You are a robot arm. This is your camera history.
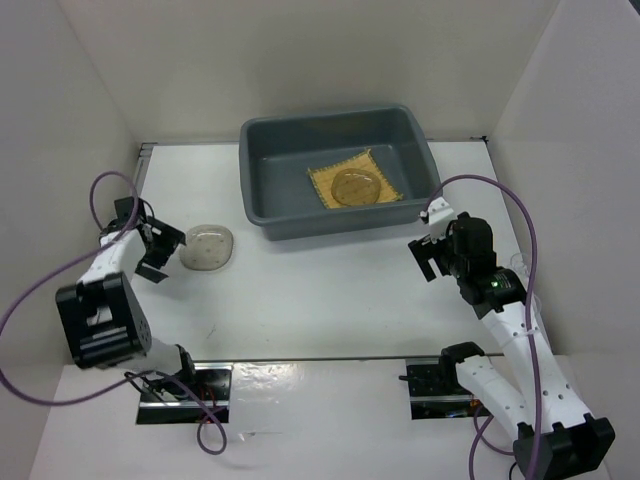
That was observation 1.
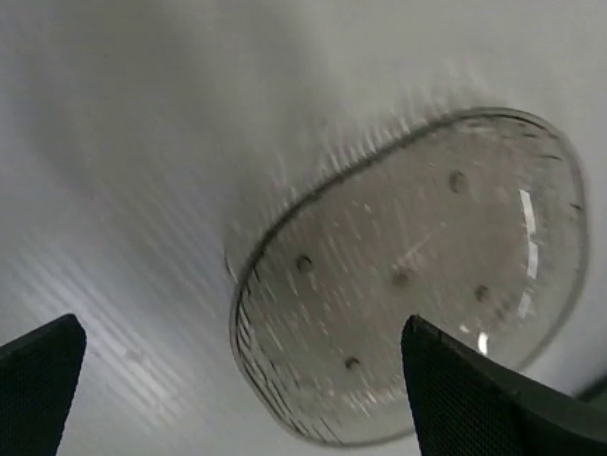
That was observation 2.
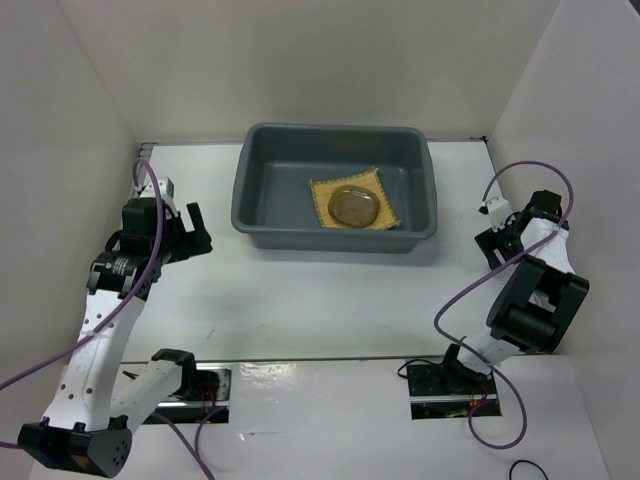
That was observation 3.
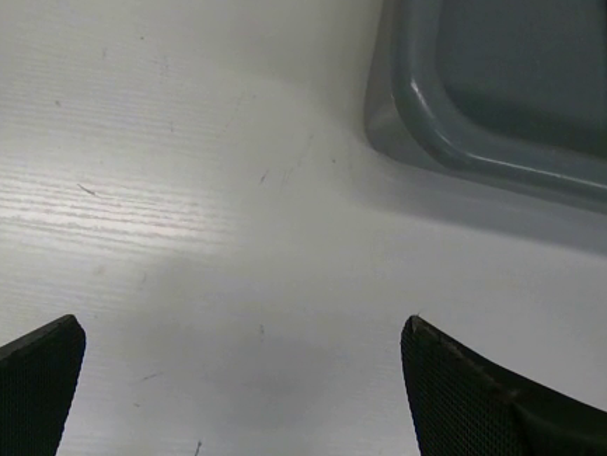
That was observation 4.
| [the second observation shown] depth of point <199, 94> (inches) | 6.4 |
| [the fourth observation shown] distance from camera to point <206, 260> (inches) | 14.3 |
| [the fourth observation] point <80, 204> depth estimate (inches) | 13.6 |
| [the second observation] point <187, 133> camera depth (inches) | 6.6 |
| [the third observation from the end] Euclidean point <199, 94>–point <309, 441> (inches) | 6.9 |
